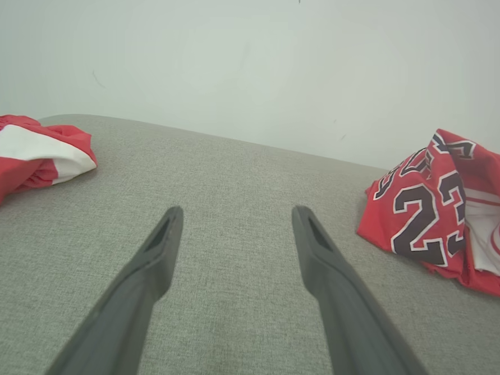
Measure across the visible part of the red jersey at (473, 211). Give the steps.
True span ≈ 12.1 cm
Edge pixels: (444, 277), (499, 154)
Span in the image = √((499 − 444)² + (277 − 154)²) = 135 px
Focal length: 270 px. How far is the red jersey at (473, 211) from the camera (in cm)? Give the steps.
Depth = focal length × true span ÷ span in the image = 270 × 12.1 ÷ 135 = 24.2 cm
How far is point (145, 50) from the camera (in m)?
0.56
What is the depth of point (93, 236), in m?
0.23
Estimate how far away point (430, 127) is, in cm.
61.7
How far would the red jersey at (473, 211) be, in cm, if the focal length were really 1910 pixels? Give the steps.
Depth = focal length × true span ÷ span in the image = 1910 × 12.1 ÷ 135 = 171.2 cm
